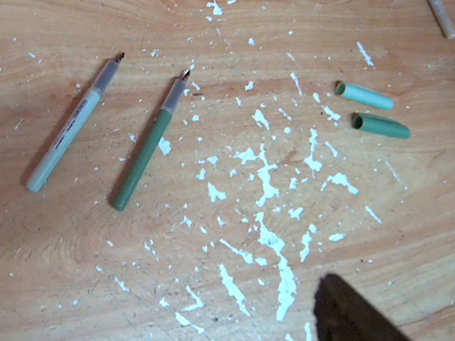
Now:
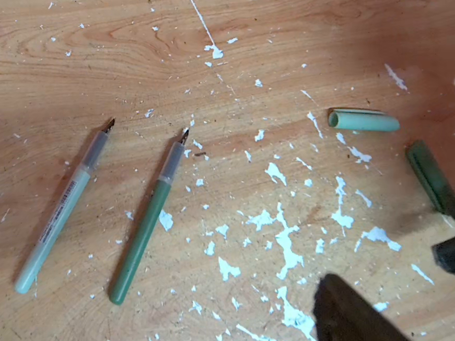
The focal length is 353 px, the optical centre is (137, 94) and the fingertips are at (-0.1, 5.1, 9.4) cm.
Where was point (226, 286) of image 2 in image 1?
[213, 207]
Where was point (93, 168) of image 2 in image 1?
[102, 93]
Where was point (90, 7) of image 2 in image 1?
out of view
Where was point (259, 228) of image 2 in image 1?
[244, 162]
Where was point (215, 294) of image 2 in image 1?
[203, 212]
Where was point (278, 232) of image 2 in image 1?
[259, 168]
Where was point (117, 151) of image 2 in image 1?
[124, 82]
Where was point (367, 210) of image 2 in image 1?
[333, 158]
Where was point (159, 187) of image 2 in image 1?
[161, 116]
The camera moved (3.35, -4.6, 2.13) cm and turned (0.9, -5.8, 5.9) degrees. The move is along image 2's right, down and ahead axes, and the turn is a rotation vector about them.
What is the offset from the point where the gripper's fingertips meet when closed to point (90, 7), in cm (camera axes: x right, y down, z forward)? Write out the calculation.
Match in image 1: out of view, so can't triangulate
Estimated depth ~ 31.2 cm
Right of the camera ~ -4.2 cm
Down from the camera ~ -7.2 cm
Offset = (right, down, depth) - fingertips = (-4.2, -7.2, 31.2) - (-0.1, 5.1, 9.4) = (-4.1, -12.3, 21.8) cm
Between the fingers? no
